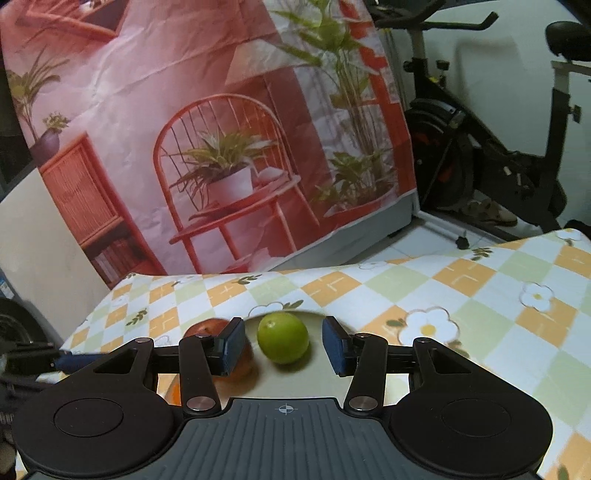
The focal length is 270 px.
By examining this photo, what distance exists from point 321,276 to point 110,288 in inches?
29.52

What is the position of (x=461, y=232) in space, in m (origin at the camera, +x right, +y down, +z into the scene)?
(0.696, -0.103, 0.911)

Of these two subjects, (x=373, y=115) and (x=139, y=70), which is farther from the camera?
(x=373, y=115)

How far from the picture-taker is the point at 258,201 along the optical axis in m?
0.856

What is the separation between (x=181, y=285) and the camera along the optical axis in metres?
0.464

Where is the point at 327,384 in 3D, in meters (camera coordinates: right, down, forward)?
(0.036, 0.102, 0.205)

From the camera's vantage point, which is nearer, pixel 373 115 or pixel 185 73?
pixel 185 73

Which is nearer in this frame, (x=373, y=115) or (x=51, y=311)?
(x=373, y=115)

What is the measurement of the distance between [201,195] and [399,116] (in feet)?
2.566

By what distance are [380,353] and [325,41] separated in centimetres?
98.4

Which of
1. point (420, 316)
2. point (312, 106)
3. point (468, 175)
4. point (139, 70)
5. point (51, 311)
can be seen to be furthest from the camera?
point (51, 311)

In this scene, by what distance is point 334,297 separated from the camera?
0.304m

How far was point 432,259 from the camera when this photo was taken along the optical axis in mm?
298

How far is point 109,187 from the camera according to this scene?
0.670 metres

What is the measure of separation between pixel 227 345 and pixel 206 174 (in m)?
0.747

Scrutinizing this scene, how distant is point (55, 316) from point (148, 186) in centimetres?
91.8

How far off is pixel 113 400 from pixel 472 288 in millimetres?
291

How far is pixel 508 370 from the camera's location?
0.478ft

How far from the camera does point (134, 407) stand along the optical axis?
50 millimetres

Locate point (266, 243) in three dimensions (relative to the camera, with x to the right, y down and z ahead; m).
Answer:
(-0.055, -0.050, 0.922)

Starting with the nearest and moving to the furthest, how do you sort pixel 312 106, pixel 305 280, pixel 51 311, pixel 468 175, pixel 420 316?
pixel 420 316
pixel 305 280
pixel 312 106
pixel 468 175
pixel 51 311

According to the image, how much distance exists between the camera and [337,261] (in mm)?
1080

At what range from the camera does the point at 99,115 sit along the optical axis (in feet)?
1.888
